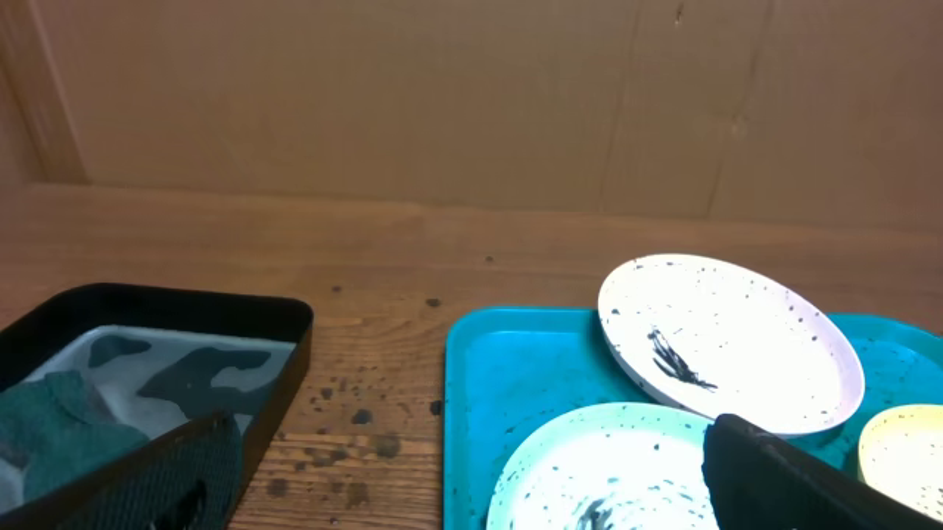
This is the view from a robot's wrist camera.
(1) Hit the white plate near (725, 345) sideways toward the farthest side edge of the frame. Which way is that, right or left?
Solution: left
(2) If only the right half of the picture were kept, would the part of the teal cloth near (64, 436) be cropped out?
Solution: yes
